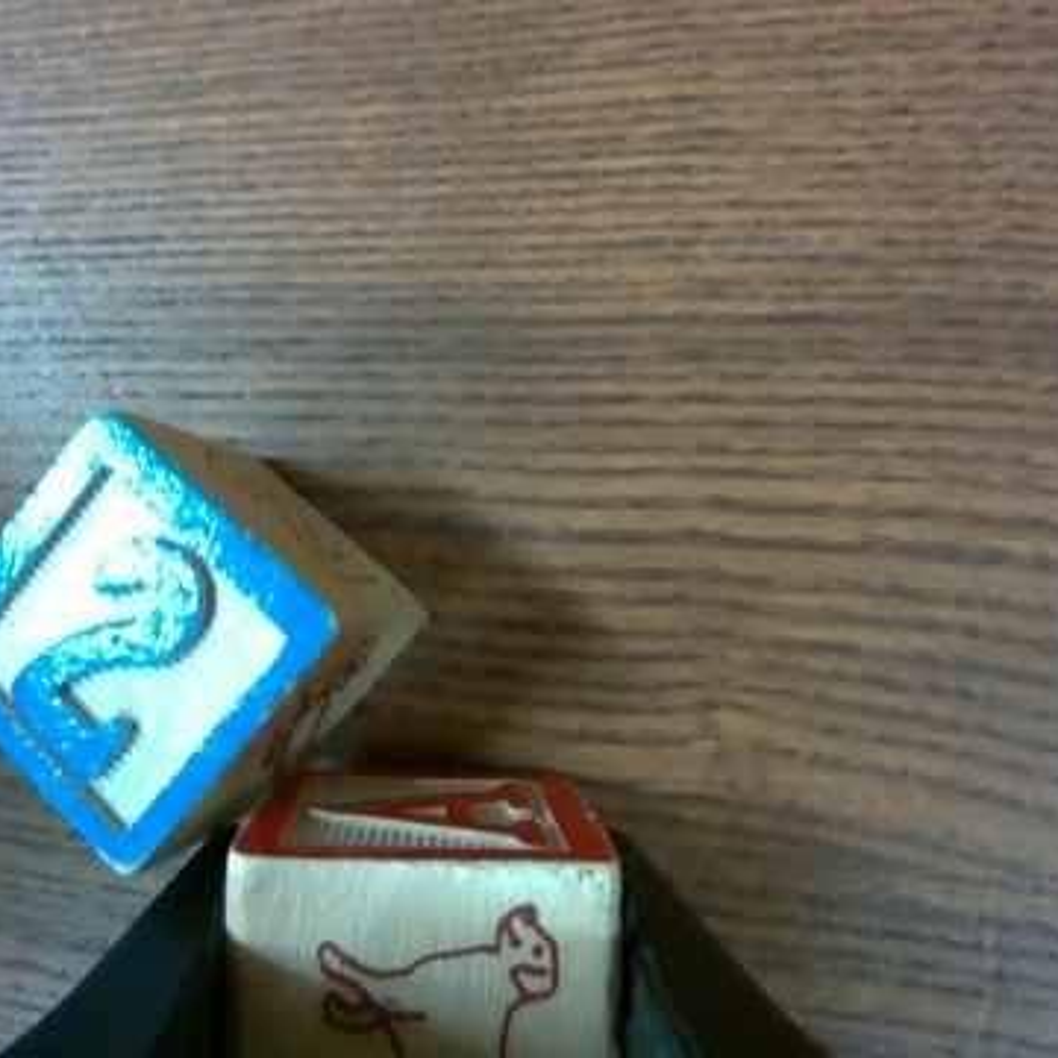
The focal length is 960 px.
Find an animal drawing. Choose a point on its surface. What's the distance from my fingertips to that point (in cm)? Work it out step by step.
Where the fingertips would meet: at (426, 877), depth ≈ 9.5 cm
Animal drawing: at (383, 1000), depth ≈ 7.1 cm
Forward = object depth - fingertip depth = 7.1 - 9.5 = -2.4 cm
Right of the fingertips ≈ -0.3 cm
Down from the fingertips ≈ 0.1 cm
Straight-line distance = sqrt(forward^2 + right^2 + down^2) = sqrt((-2.4)^2 + (-0.3)^2 + 0.1^2) = 2.4 cm
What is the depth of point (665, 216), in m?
0.10
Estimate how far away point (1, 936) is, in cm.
11.5
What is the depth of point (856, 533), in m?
0.10
